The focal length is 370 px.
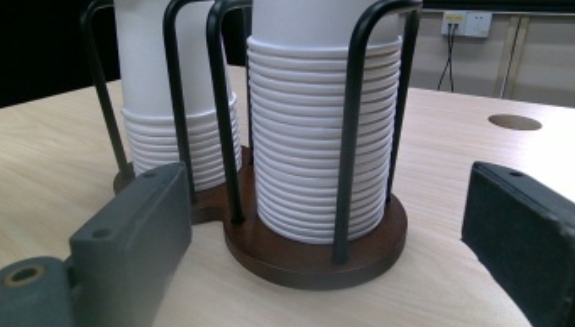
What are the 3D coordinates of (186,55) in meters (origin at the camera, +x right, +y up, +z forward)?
(-0.057, 0.061, 0.209)

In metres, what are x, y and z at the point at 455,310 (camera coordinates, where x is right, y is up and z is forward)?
(0.076, -0.066, 0.164)

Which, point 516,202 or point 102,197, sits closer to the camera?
point 516,202

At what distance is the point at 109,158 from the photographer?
1.055ft

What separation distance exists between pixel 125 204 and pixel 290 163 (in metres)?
0.10

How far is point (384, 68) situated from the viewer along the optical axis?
0.524 ft

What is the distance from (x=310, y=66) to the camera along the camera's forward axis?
15.1 cm

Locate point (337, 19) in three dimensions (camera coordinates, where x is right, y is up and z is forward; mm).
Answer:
(20, 57, 145)

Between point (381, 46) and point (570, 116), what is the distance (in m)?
0.36

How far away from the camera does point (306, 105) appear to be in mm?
158

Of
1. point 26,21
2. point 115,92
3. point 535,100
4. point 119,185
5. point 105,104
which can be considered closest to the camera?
point 105,104

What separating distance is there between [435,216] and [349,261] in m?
0.08

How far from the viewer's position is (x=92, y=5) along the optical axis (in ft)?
0.73

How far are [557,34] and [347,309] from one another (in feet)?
5.11

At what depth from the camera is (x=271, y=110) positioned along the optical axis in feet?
0.55

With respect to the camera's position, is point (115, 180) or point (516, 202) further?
point (115, 180)

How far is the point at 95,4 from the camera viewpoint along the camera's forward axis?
223 mm

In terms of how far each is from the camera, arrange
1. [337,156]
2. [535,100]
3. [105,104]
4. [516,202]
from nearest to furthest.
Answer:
[516,202]
[337,156]
[105,104]
[535,100]

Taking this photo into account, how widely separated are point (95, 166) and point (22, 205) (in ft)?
0.20

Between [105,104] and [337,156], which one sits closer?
[337,156]

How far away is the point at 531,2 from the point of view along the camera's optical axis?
124.6 cm

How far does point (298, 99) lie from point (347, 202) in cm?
5.0

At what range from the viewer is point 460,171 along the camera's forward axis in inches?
11.07
